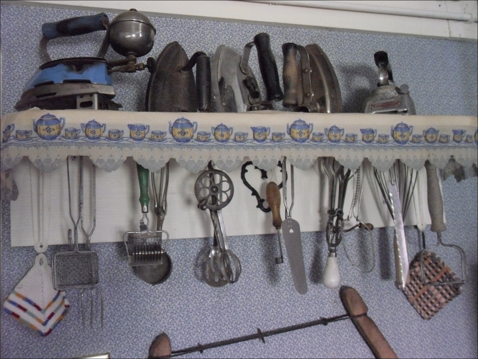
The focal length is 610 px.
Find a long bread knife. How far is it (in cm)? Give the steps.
Position in the image: (398, 240)
Opposite edges: (394, 184), (402, 289)
Apparent size = √((402 − 394)² + (289 − 184)²) = 105 px
True size ≈ 21.1 cm
Depth = focal length × true size ÷ apparent size = 610 × 21.1 ÷ 105 = 122.6 cm
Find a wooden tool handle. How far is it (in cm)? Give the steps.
Position in the image: (434, 199)
Opposite edges: (427, 160), (439, 231)
Apparent size = √((439 − 427)² + (231 − 160)²) = 72 px
True size ≈ 14.6 cm
Depth = focal length × true size ÷ apparent size = 610 × 14.6 ÷ 72 = 123.7 cm
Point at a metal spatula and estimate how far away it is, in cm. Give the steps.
Position in the image: (292, 236)
Opposite edges: (284, 158), (301, 294)
Apparent size = √((301 − 284)² + (294 − 158)²) = 137 px
True size ≈ 26.3 cm
Depth = focal length × true size ÷ apparent size = 610 × 26.3 ÷ 137 = 117.1 cm
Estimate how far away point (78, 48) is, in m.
1.234
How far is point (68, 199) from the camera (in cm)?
117.9
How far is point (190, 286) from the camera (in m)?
1.251
